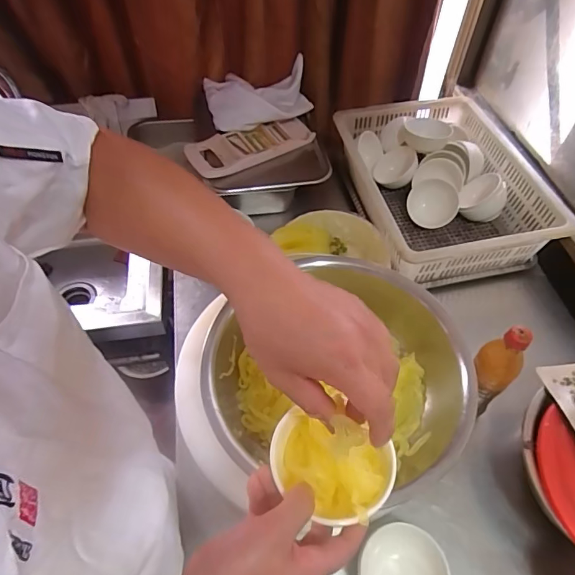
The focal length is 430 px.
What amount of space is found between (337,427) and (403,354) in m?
0.430

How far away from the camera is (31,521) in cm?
28.0

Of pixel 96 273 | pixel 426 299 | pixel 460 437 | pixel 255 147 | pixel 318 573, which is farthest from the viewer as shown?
pixel 96 273

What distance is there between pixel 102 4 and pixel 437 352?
1.079 metres

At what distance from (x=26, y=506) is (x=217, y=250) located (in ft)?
0.697

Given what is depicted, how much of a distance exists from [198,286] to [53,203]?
582 mm

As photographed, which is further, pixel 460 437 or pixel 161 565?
pixel 460 437

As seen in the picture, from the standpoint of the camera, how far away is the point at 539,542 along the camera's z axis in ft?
2.239

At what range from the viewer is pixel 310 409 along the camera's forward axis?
0.332 meters

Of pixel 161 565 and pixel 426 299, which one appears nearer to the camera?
pixel 161 565

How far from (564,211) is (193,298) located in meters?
0.797

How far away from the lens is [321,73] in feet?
3.906

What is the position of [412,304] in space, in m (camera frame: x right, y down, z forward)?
(0.222, 0.030, 0.769)

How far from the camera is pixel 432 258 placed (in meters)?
0.820

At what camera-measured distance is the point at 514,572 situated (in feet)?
2.138

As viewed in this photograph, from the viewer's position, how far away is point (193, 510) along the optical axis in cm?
68.4

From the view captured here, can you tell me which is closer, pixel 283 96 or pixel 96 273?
pixel 283 96

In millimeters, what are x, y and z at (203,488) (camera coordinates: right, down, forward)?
(-134, 320, 695)

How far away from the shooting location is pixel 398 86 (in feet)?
4.106

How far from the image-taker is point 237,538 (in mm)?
343

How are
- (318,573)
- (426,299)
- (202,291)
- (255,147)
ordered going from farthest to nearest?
(255,147) > (202,291) > (426,299) > (318,573)

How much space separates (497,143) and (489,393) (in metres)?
0.674

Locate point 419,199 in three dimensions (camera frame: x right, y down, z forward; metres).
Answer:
(0.312, -0.207, 1.018)
